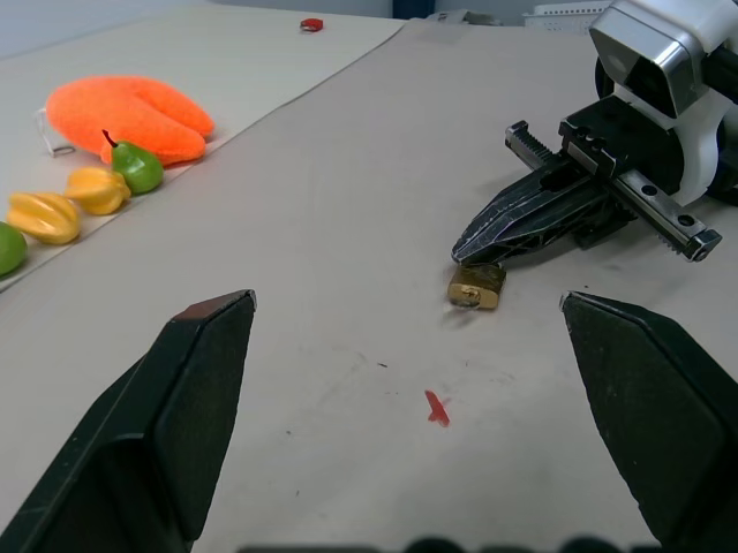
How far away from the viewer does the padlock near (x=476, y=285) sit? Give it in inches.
about 8.2 inches
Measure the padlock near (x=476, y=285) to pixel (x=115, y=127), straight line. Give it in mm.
about 260 millimetres
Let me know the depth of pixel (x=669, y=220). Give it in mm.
about 184 millimetres
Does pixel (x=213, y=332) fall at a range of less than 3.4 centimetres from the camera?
no
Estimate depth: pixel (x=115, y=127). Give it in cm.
about 30.1 centimetres
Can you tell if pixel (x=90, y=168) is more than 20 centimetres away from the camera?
yes
